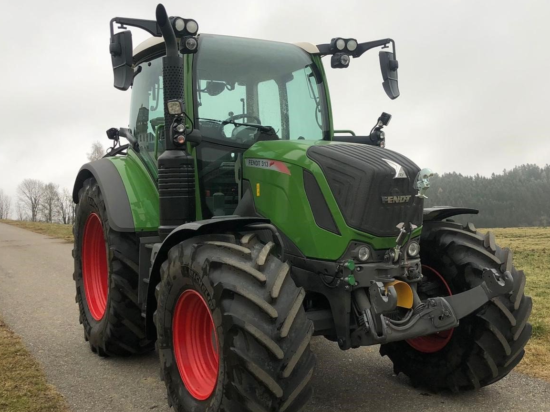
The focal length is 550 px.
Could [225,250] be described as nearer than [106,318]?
Yes

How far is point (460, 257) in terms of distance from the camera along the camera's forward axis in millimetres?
3804

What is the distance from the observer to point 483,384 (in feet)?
12.2

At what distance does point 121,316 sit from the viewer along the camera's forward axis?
4.63 m

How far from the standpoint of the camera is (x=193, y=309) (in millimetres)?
3555

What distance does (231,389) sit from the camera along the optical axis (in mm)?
2864

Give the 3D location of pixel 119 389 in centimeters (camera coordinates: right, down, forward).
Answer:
(-118, 139, 413)

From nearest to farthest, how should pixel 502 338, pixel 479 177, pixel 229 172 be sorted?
pixel 502 338 < pixel 229 172 < pixel 479 177

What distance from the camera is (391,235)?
3336 millimetres

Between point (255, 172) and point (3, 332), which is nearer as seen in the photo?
point (255, 172)

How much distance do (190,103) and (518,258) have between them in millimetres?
9765

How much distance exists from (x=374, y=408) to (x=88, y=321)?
3.00 metres

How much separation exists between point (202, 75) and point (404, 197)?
1871 millimetres

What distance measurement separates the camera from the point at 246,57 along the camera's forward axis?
14.5 ft

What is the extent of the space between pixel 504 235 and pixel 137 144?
717 inches

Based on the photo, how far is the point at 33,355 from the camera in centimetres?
498

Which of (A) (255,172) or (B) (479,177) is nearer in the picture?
(A) (255,172)

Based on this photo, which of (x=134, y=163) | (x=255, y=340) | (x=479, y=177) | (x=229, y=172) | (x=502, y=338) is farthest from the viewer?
(x=479, y=177)

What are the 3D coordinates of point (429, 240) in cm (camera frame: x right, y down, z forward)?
(114, 26, 403)

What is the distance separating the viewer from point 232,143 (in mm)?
4207

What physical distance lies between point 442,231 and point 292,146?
4.27ft

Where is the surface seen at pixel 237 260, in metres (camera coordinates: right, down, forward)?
(-0.20, 0.30, 2.99)

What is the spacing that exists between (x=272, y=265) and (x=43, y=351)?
10.6ft
